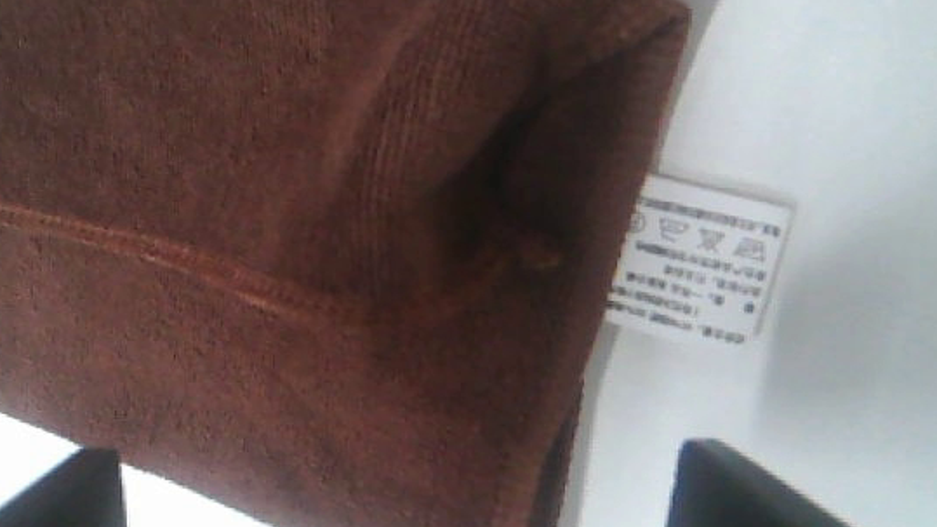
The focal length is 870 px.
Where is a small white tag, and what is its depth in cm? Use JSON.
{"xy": [708, 261], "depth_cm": 14.2}
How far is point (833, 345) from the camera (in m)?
0.14
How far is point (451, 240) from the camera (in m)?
0.15
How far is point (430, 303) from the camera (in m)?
0.15
